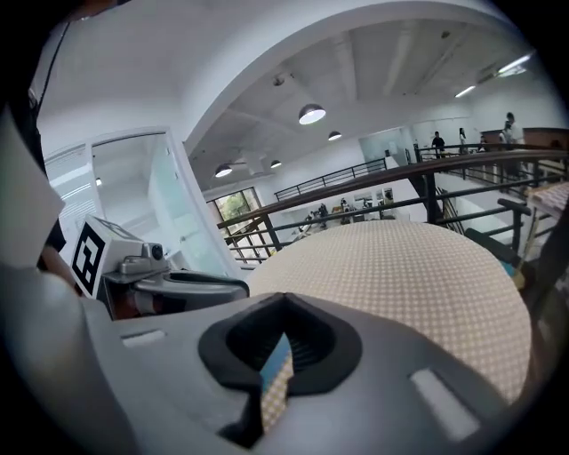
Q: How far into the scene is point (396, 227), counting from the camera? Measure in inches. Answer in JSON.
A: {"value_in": 20.9}
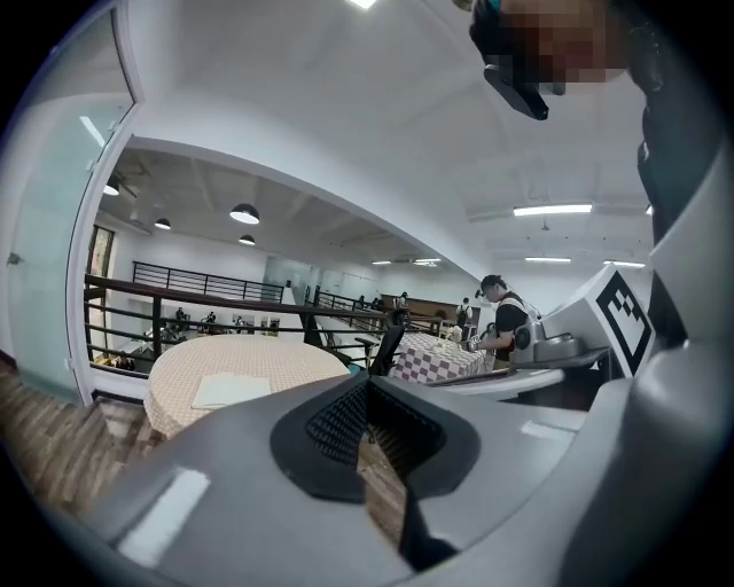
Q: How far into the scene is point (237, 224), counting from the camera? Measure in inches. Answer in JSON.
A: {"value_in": 228.0}
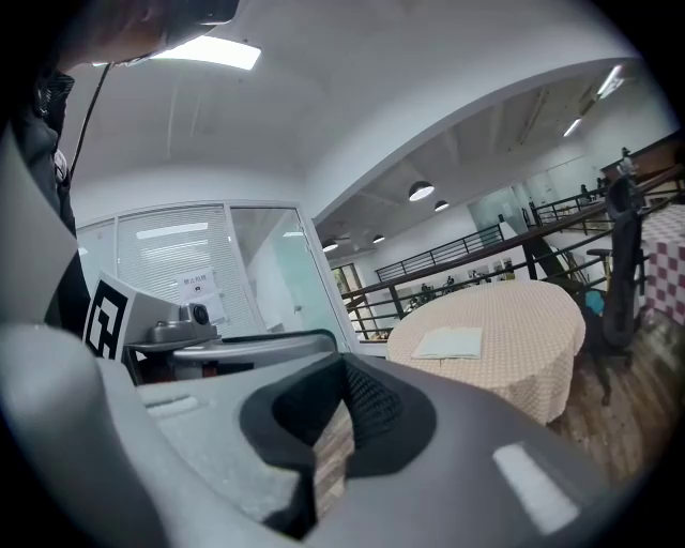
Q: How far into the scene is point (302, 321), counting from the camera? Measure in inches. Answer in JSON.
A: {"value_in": 77.0}
